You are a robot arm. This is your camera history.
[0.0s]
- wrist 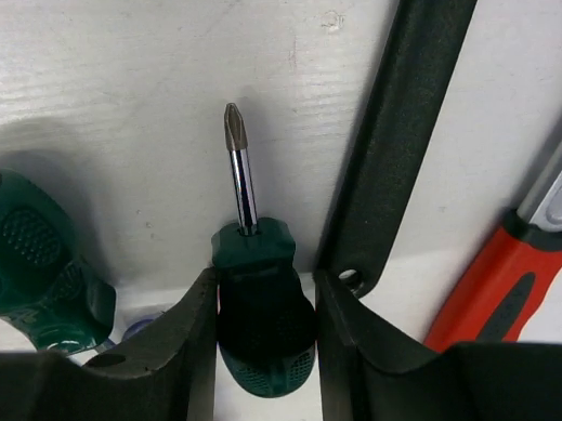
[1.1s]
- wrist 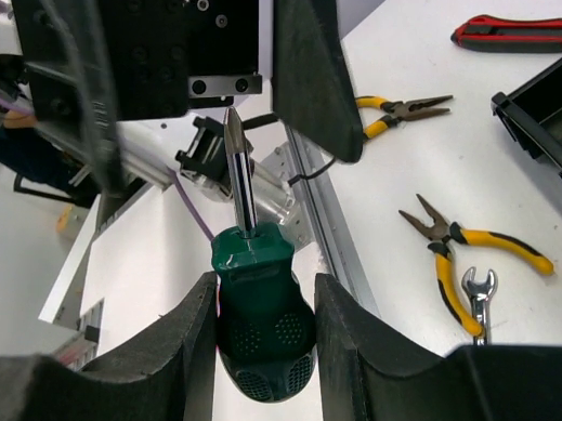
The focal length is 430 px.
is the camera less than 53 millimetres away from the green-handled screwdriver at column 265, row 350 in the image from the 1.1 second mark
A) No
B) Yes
A) No

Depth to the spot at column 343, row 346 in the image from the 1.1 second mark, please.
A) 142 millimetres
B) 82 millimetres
B) 82 millimetres

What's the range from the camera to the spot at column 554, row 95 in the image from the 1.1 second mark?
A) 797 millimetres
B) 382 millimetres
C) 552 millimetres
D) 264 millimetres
B) 382 millimetres

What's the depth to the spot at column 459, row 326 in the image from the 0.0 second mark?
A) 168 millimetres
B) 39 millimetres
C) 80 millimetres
A) 168 millimetres

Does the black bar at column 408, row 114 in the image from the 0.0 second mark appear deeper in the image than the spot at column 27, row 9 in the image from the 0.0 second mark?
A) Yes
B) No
A) Yes

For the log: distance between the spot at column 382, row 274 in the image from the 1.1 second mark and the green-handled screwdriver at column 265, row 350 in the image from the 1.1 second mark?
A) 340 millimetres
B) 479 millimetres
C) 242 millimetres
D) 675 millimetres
A) 340 millimetres

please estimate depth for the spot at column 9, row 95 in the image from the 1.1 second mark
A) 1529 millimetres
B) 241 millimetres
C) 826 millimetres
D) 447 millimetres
D) 447 millimetres

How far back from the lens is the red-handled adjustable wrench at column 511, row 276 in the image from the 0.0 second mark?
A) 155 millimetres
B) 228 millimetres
A) 155 millimetres

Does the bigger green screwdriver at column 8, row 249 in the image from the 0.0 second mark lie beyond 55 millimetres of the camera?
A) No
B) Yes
B) Yes

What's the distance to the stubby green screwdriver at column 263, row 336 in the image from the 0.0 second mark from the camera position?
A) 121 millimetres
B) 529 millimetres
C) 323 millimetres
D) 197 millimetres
A) 121 millimetres

